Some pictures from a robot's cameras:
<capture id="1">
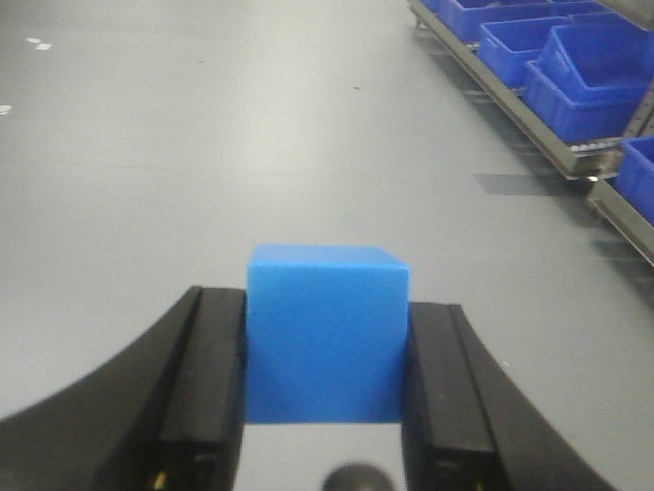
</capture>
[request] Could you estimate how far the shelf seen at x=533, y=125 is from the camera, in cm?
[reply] 195 cm
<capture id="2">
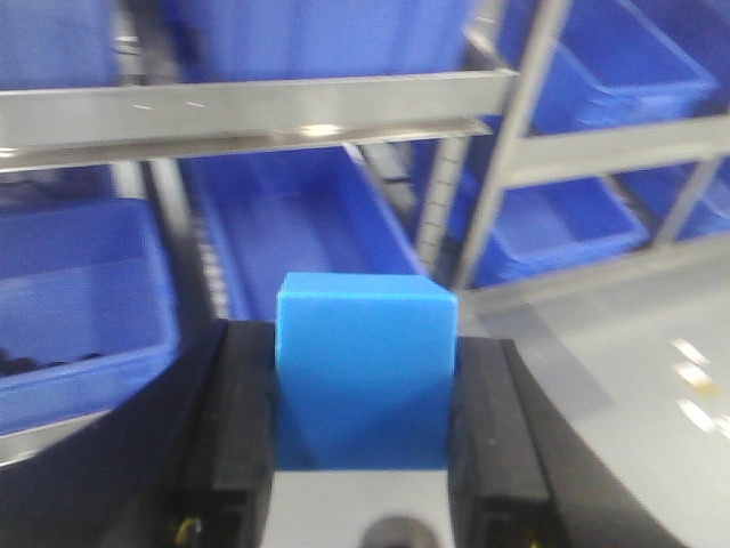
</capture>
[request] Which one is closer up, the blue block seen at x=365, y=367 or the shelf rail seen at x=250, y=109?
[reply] the blue block
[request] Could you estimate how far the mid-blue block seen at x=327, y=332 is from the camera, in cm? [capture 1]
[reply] 11 cm
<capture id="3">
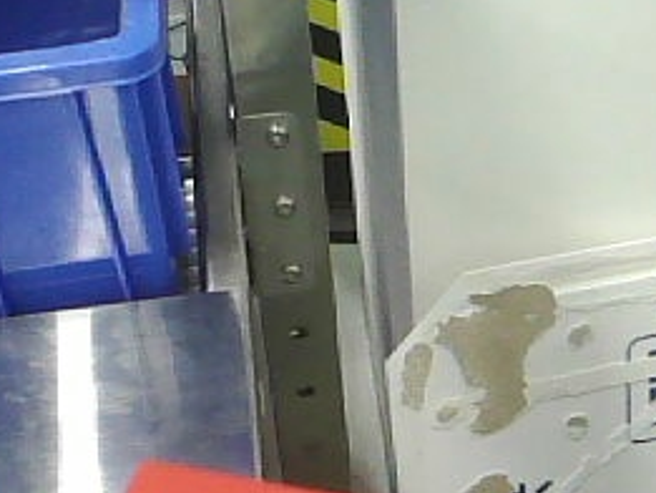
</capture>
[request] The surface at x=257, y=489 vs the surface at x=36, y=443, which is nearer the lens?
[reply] the surface at x=257, y=489
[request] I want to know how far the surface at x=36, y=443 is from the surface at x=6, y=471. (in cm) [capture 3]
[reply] 2 cm
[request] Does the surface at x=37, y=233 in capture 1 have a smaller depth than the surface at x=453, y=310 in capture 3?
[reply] no
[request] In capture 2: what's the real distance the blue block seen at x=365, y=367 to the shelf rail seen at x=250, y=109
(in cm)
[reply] 65 cm
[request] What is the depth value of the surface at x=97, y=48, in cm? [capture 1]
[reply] 226 cm
